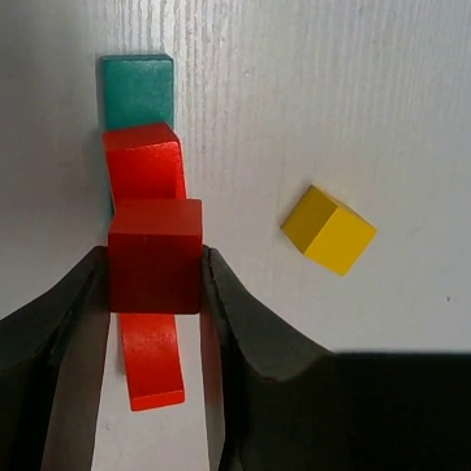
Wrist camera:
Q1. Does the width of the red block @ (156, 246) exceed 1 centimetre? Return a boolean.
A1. True

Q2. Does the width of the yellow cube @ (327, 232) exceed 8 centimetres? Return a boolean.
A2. False

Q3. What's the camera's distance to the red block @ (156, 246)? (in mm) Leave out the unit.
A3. 137

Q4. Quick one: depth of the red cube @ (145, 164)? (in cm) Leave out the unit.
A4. 16.9

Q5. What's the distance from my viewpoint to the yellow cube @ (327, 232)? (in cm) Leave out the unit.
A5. 21.1

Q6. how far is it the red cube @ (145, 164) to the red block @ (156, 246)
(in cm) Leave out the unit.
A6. 4.0

